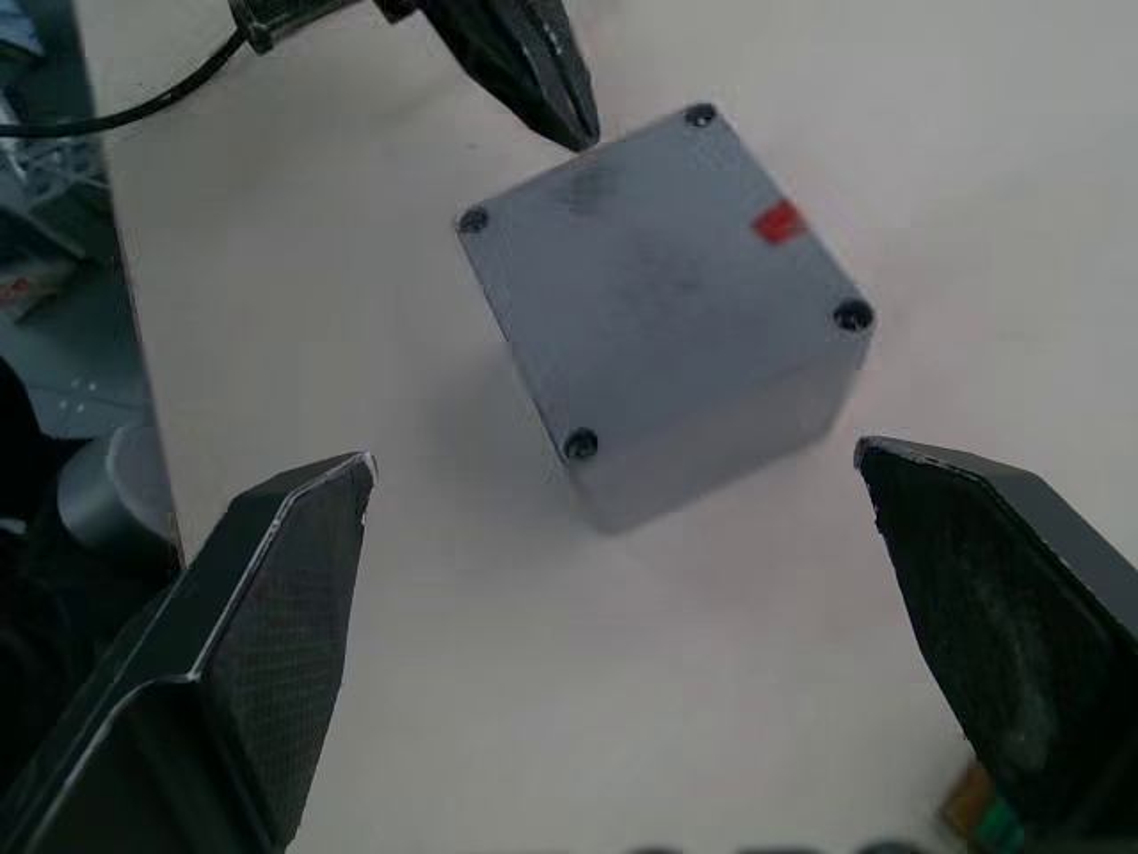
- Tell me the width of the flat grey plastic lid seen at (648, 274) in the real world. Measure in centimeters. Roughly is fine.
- around 7 cm
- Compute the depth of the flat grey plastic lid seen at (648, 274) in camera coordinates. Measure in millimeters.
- around 154 mm
